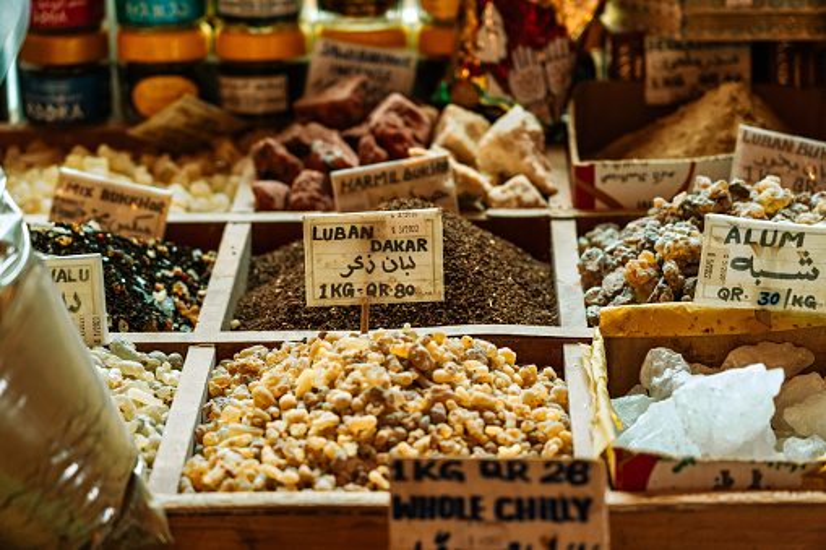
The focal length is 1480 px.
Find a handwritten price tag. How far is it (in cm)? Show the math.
Position in the image: (374, 257)
Opposite edges: (307, 260), (442, 255)
Span in pixels = sqrt((442 - 307)^2 + (260 - 255)^2) = 135 px
Actual span: about 9.6 cm
Depth = focal length * actual span / span in pixels = 1480 * 9.6 / 135 = 105.2 cm
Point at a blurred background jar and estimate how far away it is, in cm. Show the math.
Position in the image: (260, 70)
Opposite edges: (260, 26), (260, 125)
Span in pixels = 125 - 26 = 99 px
Actual span: about 10.3 cm
Depth = focal length * actual span / span in pixels = 1480 * 10.3 / 99 = 154.0 cm
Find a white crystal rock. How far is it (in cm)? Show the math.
Position in the image: (727, 408)
Opposite edges: (638, 422), (782, 378)
Span in pixels = sqrt((782 - 638)^2 + (422 - 378)^2) = 151 px
Actual span: about 9.4 cm
Depth = focal length * actual span / span in pixels = 1480 * 9.4 / 151 = 92.1 cm
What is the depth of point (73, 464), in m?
0.858
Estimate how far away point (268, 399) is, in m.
0.988
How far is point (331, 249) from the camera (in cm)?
104.8
